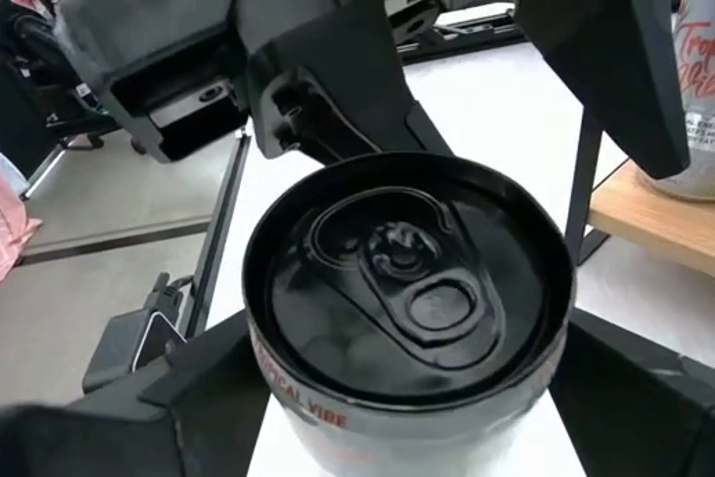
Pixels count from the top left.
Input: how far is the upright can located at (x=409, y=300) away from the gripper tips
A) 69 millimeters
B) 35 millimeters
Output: B
